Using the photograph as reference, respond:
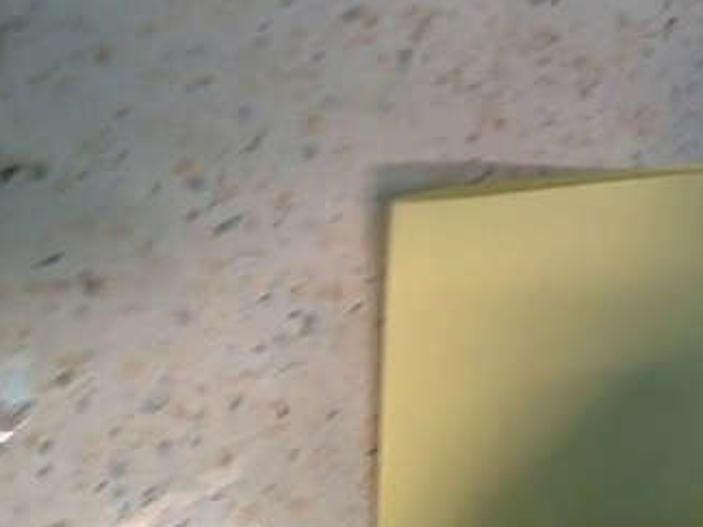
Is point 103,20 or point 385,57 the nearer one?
point 103,20

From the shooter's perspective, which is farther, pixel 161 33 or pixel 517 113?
pixel 517 113

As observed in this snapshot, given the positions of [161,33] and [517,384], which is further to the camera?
[517,384]

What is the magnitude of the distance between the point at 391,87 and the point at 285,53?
0.77 inches

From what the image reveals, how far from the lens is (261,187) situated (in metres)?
0.135

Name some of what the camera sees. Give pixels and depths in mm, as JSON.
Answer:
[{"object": "folded sheet", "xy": [560, 363], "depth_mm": 173}]

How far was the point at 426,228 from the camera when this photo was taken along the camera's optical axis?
0.494ft

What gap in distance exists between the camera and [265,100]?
0.132 metres

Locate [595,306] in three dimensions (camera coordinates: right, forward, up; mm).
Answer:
(51, 174, -9)

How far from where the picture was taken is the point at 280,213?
0.138 m

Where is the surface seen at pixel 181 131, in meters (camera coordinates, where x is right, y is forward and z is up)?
(-0.025, 0.128, 0.020)

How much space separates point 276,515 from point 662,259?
0.098m

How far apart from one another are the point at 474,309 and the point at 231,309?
4.8 cm

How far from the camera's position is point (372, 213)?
0.476 ft

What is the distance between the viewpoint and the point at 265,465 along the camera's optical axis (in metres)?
0.147

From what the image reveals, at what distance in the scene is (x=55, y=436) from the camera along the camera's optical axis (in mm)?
129

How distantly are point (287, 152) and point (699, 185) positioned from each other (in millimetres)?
98

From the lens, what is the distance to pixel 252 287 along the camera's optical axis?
0.138m
